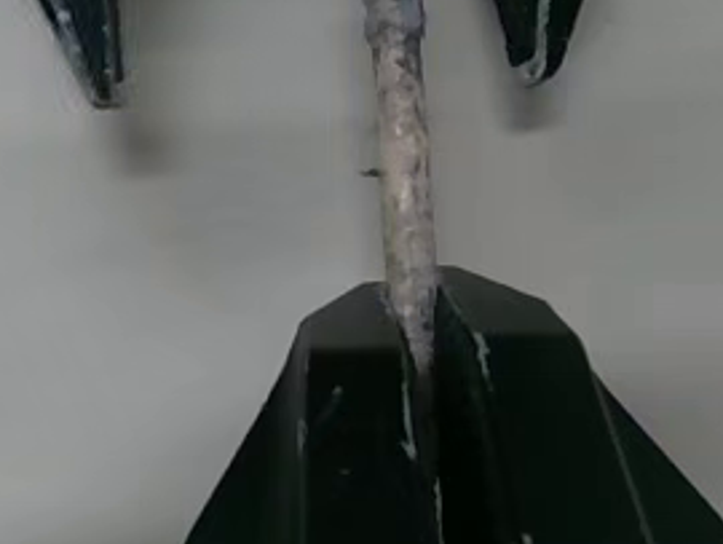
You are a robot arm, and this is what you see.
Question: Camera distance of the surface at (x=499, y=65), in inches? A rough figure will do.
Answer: about 5in

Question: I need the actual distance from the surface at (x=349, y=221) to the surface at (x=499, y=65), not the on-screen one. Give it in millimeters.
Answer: about 26mm

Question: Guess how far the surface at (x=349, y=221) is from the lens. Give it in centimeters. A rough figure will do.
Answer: about 11cm

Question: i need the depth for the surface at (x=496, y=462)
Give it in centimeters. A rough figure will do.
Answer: about 7cm

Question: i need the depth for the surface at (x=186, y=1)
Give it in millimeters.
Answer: about 119mm

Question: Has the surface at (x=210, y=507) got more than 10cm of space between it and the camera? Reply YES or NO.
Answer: NO

